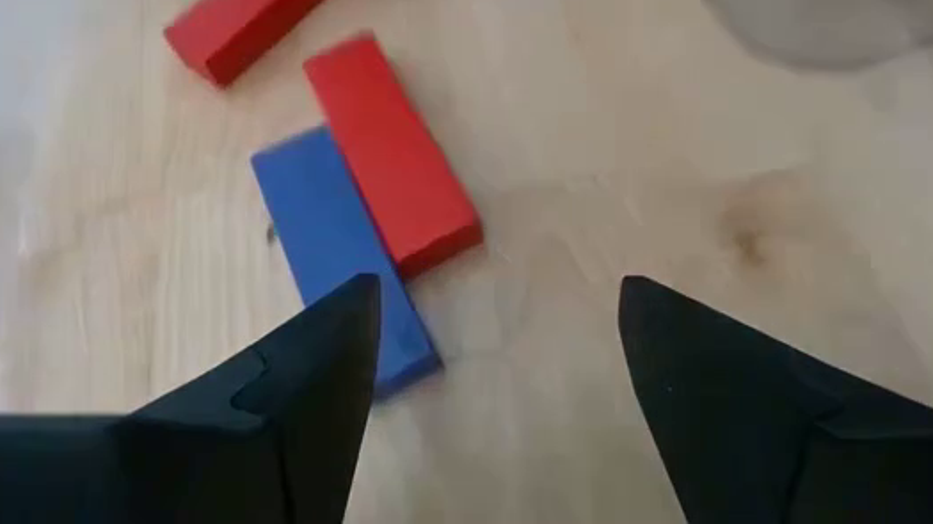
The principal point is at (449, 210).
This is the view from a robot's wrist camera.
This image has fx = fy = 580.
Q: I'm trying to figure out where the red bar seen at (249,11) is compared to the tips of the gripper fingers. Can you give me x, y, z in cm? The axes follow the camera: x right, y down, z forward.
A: (-7.7, -8.5, 8.2)
